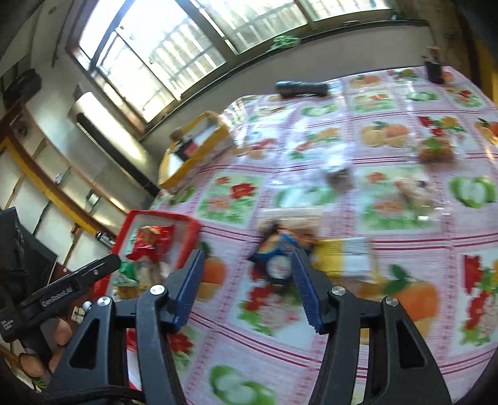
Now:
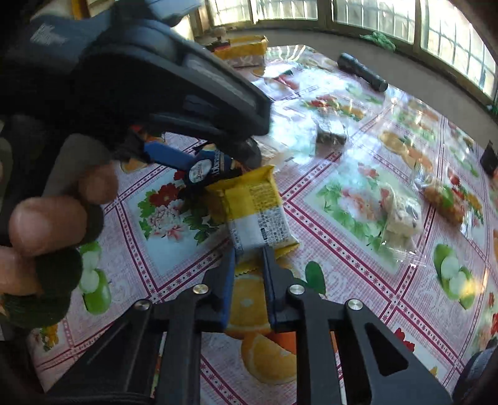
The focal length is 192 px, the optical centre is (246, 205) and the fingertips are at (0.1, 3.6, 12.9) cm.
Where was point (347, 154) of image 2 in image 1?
[355, 176]
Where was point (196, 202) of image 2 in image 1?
[287, 287]
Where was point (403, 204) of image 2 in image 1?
[414, 184]
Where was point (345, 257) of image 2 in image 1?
[405, 247]
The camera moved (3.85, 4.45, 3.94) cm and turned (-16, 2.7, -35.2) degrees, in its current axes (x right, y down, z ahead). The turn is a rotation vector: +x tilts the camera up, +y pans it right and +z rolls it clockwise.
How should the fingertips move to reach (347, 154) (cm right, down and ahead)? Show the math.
In image 1: (355, 176)
Lens distortion: too large to triangulate
Estimated depth ≈ 17.8 cm
Right of the camera ≈ 10.6 cm
Down from the camera ≈ -5.4 cm
From the fingertips = (right, down, depth) − fingertips = (10.6, -5.4, 17.8) − (0.1, 3.6, 12.9) = (10.5, -9.0, 4.9) cm
Is that point where the fingertips would close? no
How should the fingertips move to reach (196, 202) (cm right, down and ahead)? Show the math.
In image 1: (287, 287)
Lens distortion: small
With the camera's turn undone = (287, 287) rotated by (16, -2.7, 35.2) degrees = (240, 237)
Shift in x = 240 − 196 = 44 px
Pixels from centre = 240 − 246 = -6 px
Depth = (focal length × move right − pixels from centre × move ahead) / shift = (192 × 3.85 − (-6) × 3.94) / 44 = (739.2 − (-23.64)) / 44 = 762.84 / 44 = 17.3 cm
Right of the camera ≈ -4.7 cm
Down from the camera ≈ -0.3 cm
From the fingertips = (right, down, depth) − fingertips = (-4.7, -0.3, 17.3) − (0.1, 3.6, 12.9) = (-4.8, -3.9, 4.4) cm
Is that point where the fingertips would close? no
